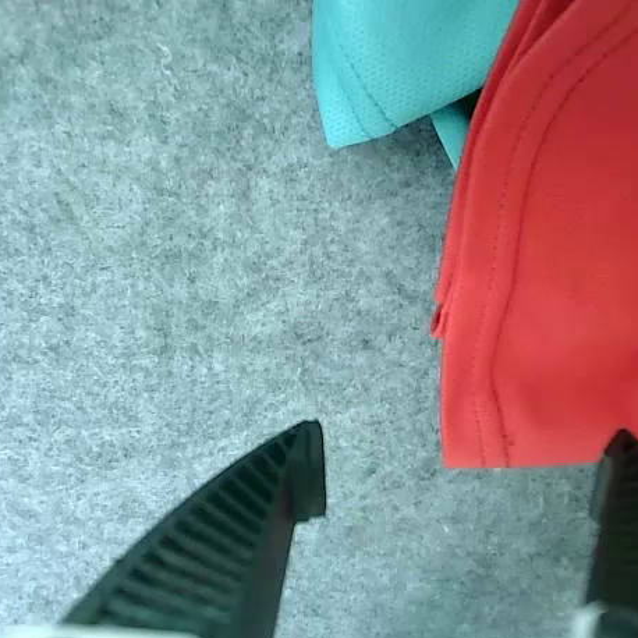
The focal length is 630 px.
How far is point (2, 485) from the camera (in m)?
0.211
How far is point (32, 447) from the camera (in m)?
0.205
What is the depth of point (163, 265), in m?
0.179
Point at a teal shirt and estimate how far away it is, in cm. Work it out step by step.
Location: (392, 71)
Edge pixels: (314, 84), (482, 84)
Apparent size = 482 - 314 = 168 px
Real size ≈ 3.9 cm
Depth = focal length × real size / apparent size = 630 × 3.9 / 168 = 14.6 cm
